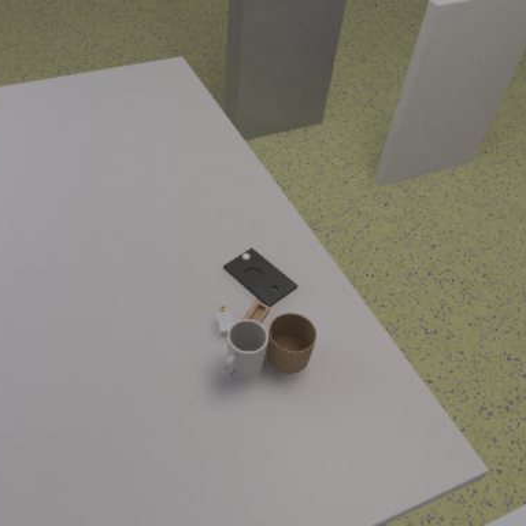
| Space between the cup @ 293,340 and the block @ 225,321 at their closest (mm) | 64 mm |
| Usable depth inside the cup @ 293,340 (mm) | 68 mm |
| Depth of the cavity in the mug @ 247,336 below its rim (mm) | 86 mm |
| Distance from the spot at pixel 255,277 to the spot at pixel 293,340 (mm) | 172 mm |
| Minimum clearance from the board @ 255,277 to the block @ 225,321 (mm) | 73 mm |
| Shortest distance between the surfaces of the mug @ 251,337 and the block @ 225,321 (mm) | 32 mm |
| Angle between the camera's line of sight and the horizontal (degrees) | 47° |
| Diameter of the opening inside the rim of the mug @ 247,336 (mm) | 64 mm |
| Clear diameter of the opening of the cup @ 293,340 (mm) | 81 mm |
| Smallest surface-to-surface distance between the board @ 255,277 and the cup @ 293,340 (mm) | 72 mm |
